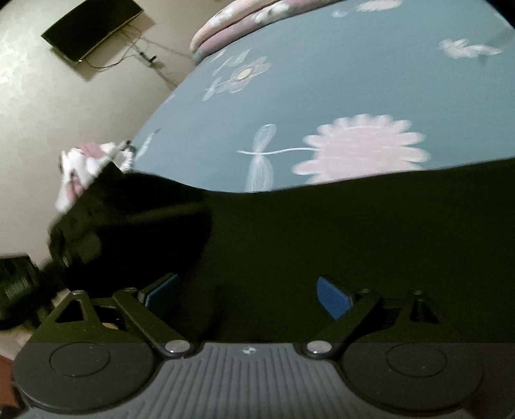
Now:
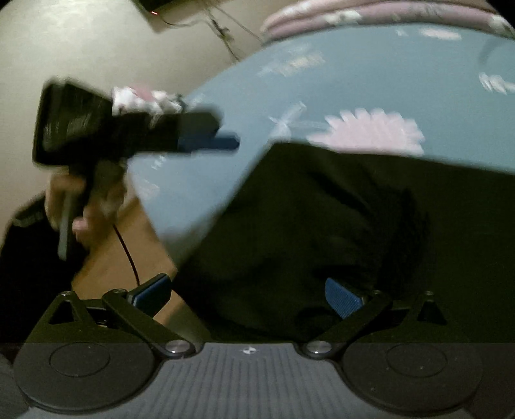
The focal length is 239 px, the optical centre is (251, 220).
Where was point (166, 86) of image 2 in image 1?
[112, 132]
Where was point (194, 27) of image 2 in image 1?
[123, 64]
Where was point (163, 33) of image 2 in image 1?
[95, 78]
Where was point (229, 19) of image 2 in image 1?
[156, 46]
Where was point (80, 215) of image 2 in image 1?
hidden
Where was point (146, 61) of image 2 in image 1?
[85, 113]
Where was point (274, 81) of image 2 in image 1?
[225, 103]
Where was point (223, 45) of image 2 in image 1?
[156, 74]
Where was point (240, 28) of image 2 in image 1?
[169, 52]
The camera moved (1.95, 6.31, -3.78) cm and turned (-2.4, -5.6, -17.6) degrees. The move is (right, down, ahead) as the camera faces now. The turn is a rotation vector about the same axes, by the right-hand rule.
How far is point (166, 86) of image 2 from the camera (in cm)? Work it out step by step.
In image 1: (112, 132)
Lens distortion: too large to triangulate
Depth ≈ 148.7 cm
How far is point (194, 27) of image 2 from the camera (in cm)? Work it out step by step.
In image 1: (123, 64)
Lens distortion: too large to triangulate
Depth ≈ 138.1 cm
